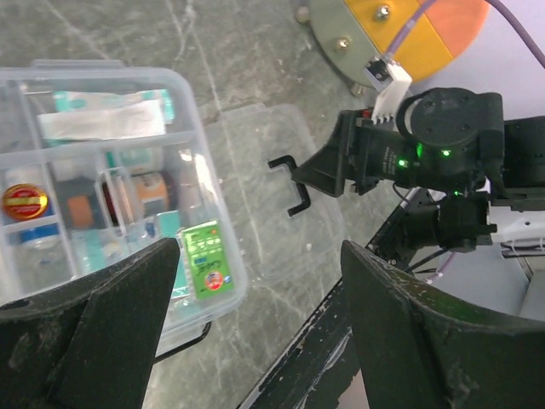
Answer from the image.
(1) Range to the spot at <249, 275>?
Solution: 427 millimetres
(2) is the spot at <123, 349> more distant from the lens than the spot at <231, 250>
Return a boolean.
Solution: False
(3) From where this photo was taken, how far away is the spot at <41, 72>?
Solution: 232 millimetres
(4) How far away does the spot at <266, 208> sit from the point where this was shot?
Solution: 457 millimetres
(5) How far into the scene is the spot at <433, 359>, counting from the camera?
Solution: 69 millimetres
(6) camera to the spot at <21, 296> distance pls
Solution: 208 millimetres
